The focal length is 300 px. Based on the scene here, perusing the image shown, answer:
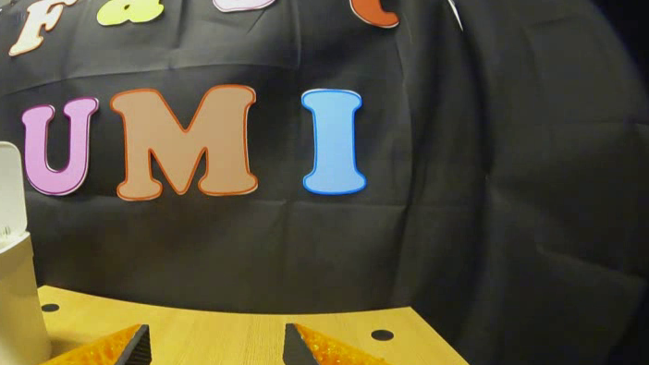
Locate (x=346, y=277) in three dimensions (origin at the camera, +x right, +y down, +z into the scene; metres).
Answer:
(0.065, 0.258, 0.724)

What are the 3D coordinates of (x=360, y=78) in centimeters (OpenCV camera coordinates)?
(11.1, -30.6, 76.2)

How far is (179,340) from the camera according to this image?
0.478 m

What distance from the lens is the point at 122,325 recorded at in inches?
18.68

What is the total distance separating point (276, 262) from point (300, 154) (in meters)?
0.292

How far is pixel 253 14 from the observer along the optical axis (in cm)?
72.3

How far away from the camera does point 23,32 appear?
57.6cm

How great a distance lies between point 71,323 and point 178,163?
500 millimetres

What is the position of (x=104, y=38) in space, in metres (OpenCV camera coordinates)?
(-0.583, -0.527, 0.637)

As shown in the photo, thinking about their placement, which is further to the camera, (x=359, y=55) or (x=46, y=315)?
(x=359, y=55)

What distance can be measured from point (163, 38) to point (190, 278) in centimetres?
74.1

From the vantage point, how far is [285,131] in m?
0.705

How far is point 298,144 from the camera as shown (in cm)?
71.0

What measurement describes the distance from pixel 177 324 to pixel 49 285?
463mm

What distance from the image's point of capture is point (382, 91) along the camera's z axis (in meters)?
0.771

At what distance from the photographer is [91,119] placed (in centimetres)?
60.2

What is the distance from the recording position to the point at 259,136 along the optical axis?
0.692 m

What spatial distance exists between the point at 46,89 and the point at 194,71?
1.555ft

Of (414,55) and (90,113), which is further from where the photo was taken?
(414,55)

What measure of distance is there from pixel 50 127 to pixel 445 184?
1088mm

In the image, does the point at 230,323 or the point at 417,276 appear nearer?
the point at 230,323
